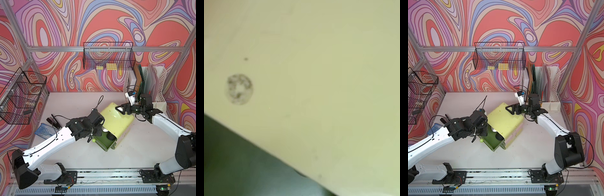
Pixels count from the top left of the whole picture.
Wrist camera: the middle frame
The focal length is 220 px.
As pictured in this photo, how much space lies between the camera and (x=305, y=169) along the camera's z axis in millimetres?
76

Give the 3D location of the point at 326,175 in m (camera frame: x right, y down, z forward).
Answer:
(0.008, 0.025, 0.078)

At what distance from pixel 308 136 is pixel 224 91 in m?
0.033

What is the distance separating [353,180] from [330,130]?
0.062ft

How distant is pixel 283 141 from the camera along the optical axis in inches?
2.90

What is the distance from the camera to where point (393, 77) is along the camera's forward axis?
0.290 ft

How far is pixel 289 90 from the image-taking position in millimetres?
75

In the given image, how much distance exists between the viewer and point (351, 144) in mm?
82

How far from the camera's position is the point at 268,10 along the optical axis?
0.073 metres

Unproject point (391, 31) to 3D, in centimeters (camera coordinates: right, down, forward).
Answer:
(3.2, -2.3, 8.8)

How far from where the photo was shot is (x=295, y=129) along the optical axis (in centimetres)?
7.5

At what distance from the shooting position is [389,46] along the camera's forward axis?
0.088 metres

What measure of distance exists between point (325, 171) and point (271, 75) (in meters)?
0.037

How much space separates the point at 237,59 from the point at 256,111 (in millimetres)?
17

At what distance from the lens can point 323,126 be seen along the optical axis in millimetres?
79

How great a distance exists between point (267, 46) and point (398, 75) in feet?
0.166

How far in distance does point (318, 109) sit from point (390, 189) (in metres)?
0.039

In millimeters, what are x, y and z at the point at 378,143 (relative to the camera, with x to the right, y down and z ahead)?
(27, 16, 86)
